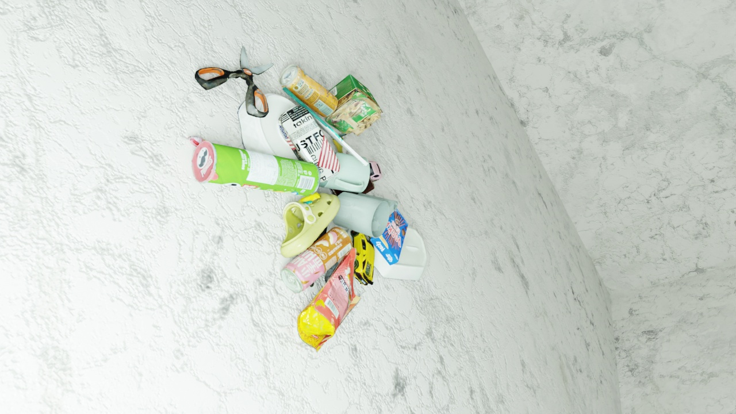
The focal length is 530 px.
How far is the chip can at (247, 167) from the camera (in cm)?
95.7
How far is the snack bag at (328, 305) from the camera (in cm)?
103.5
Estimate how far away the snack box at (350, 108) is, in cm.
133.5
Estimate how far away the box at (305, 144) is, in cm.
107.9
